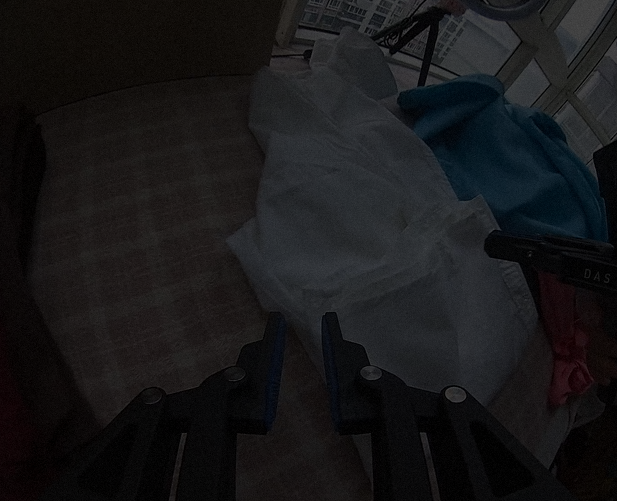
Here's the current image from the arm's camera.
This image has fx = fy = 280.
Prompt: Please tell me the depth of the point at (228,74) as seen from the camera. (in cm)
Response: 26.9 cm

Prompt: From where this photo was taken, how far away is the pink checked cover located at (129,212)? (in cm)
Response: 15.9 cm

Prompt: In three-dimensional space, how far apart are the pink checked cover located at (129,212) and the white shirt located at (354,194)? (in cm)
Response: 15.6 cm

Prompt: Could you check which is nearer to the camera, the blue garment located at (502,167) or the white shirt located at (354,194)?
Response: The white shirt

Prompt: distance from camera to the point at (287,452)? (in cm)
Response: 12.5 cm

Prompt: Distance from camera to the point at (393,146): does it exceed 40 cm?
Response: No

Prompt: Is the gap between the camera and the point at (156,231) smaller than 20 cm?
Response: Yes

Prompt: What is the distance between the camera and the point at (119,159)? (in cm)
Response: 17.4 cm

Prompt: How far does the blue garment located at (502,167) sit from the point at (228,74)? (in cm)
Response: 34.5 cm

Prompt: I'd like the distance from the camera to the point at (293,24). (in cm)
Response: 32.8 cm

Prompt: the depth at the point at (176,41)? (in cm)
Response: 20.6 cm

